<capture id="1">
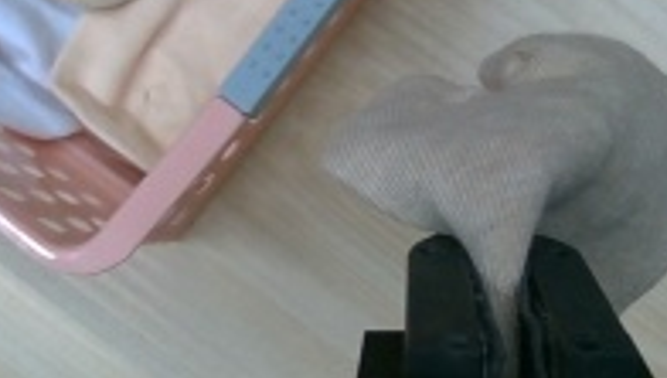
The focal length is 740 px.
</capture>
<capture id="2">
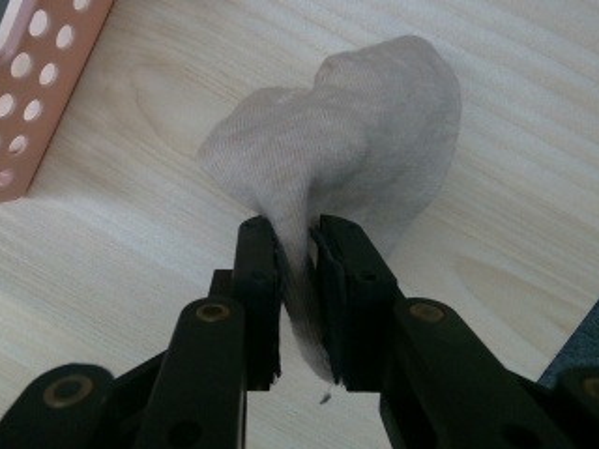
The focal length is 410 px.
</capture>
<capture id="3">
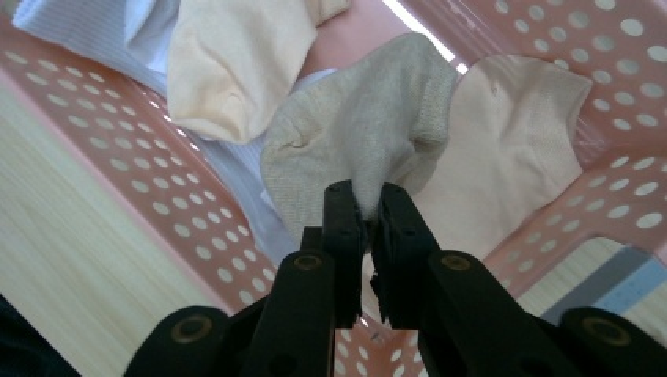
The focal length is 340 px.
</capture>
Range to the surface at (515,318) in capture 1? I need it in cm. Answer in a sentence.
It's 9.3 cm away.
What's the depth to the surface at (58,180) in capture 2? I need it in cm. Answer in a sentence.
I'd estimate 17.5 cm.
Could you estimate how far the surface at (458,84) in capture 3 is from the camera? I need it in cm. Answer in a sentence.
The surface at (458,84) in capture 3 sits about 20.6 cm away.
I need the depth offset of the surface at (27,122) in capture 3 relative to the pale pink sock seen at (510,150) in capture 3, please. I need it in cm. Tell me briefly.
by 5.0 cm
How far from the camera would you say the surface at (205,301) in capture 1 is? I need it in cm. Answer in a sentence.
I'd say 29.3 cm.
